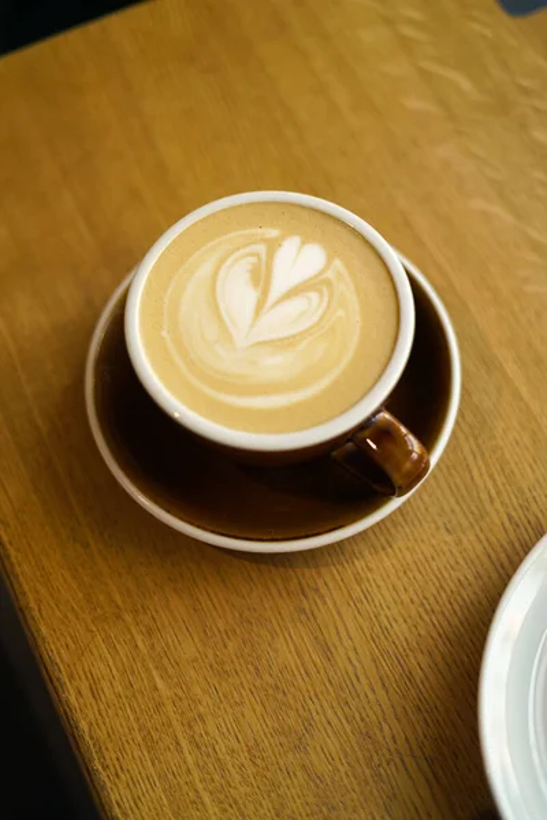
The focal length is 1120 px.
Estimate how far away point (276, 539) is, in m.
0.403
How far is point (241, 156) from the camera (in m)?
0.498
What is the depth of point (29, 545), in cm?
42.5
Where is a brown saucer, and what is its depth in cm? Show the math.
Pixel: (259, 489)
Endpoints: (105, 459), (453, 424)
Apparent size = √((453 - 105)² + (459 - 424)²) = 350 px
Physical size ≈ 13.1 cm
Distance = focal length · physical size / apparent size = 1120 · 13.1 / 350 = 41.9 cm
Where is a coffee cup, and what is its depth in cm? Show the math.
Pixel: (278, 334)
Endpoints: (163, 235), (428, 465)
Apparent size = √((428 - 163)² + (465 - 235)²) = 351 px
Physical size ≈ 12.8 cm
Distance = focal length · physical size / apparent size = 1120 · 12.8 / 351 = 40.8 cm
